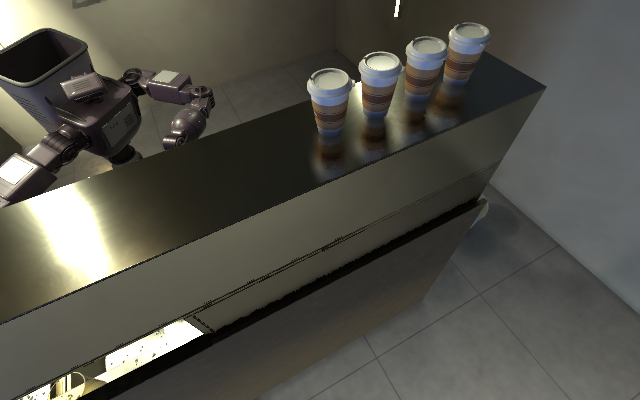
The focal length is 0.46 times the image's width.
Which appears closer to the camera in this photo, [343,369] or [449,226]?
[449,226]

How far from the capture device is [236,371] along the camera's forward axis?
1166mm

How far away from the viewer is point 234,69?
352.8cm

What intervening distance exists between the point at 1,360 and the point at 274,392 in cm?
148.0

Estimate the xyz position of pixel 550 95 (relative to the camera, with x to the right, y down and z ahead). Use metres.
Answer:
(1.381, -0.626, 1.836)

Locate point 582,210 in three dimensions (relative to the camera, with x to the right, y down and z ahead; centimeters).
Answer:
(166.2, 6.6, 194.0)

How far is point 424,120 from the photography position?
0.697 metres

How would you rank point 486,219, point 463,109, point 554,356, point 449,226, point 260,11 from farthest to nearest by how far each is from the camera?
point 260,11 > point 486,219 > point 554,356 > point 449,226 > point 463,109

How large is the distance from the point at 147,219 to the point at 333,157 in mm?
377

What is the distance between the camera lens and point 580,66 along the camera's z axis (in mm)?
1641

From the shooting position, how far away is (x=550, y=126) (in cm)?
191.0

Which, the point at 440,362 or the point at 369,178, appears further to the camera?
the point at 440,362

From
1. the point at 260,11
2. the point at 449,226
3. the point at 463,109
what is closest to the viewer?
the point at 463,109

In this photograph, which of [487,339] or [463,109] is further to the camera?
[487,339]

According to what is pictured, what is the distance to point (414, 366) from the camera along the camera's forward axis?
177.4 cm

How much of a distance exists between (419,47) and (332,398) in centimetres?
177.4

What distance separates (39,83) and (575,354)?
2.960m

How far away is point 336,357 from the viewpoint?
1821mm

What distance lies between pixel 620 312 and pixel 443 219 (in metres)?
1.752

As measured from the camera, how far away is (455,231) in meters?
1.207

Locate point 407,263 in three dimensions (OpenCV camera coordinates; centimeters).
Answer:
(34.6, 25.1, 121.1)

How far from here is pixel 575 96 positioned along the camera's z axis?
1.719 m

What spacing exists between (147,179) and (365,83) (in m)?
0.493
